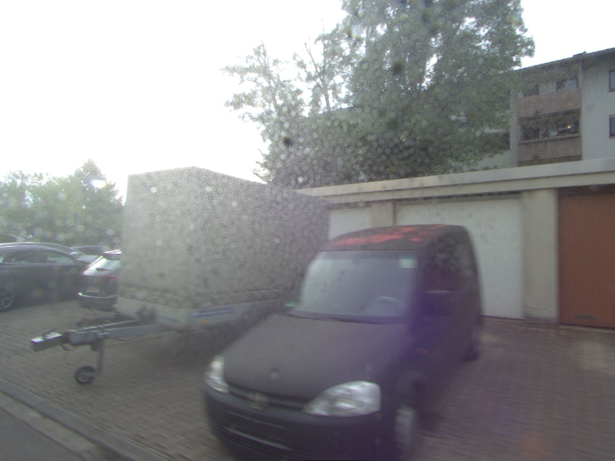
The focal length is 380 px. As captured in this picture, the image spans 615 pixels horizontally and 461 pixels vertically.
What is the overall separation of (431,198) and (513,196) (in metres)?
1.53

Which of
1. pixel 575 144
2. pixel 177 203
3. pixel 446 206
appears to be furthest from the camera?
pixel 575 144

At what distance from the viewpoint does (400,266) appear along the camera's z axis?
6.17 m

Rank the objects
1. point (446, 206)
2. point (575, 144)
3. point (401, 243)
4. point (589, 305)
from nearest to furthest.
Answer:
1. point (401, 243)
2. point (589, 305)
3. point (446, 206)
4. point (575, 144)

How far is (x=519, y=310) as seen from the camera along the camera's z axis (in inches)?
258

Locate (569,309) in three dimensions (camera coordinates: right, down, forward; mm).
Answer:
(4413, 1284, 6087)

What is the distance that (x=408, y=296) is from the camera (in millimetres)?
4044

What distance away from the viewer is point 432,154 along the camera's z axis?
52.9ft

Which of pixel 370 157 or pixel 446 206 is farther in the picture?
pixel 370 157

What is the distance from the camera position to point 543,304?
6.22 m

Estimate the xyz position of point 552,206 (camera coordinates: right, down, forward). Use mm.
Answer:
(4180, -386, 6193)

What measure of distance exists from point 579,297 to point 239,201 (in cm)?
570

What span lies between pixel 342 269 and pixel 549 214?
4048 millimetres

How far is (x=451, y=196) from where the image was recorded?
24.0 ft

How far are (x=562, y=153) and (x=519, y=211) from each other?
64.4 ft

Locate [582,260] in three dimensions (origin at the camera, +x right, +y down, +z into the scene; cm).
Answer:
(457, 48, 601)

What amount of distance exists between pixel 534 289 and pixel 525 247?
0.72m

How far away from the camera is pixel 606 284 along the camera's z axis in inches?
228

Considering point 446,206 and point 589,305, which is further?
point 446,206

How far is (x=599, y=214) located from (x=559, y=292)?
4.52ft

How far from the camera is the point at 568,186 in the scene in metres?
6.05

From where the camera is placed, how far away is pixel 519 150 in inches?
916
